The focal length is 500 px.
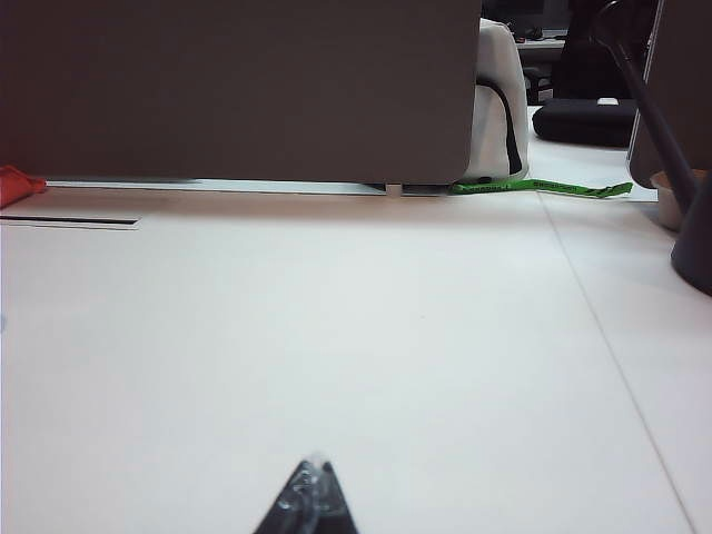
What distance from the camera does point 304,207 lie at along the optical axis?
2.254ft

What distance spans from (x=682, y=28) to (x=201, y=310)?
0.607 meters

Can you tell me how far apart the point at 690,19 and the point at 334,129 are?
0.430 m

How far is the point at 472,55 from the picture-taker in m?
0.603

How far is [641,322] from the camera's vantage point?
42.2 cm

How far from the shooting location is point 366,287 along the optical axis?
0.484 m

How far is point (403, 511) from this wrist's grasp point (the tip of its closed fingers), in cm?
19.9

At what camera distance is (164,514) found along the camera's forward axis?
0.888ft

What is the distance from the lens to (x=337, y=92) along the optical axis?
0.646 meters

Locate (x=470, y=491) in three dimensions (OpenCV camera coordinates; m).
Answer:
(0.059, 0.124, 0.279)

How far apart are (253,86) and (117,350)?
0.397m

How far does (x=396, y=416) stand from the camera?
33.0 centimetres

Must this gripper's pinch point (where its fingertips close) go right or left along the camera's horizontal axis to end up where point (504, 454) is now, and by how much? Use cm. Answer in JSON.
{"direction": "right", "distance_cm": 9.3}

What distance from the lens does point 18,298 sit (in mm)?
484

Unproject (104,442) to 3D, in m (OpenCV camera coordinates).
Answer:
(-0.162, 0.111, 0.318)

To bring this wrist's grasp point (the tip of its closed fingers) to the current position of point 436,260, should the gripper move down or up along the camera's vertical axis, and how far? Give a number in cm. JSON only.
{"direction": "up", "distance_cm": 4.2}

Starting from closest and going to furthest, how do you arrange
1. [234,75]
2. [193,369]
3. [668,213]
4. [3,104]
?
1. [193,369]
2. [668,213]
3. [234,75]
4. [3,104]

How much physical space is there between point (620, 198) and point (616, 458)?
0.480m

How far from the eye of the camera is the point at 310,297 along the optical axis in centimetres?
47.1

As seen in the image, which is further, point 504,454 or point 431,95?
point 431,95

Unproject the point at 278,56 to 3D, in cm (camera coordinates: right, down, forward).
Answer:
(-10.5, -26.1, 63.4)

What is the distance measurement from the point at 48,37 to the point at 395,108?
46.8 centimetres

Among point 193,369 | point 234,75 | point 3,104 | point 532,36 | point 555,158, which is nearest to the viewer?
point 193,369

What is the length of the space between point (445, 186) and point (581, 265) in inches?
10.31

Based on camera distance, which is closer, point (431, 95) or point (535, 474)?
point (535, 474)

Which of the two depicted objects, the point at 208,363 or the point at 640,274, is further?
the point at 640,274

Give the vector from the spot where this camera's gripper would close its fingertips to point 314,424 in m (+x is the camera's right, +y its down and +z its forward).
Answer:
(-0.022, 0.065, 0.230)
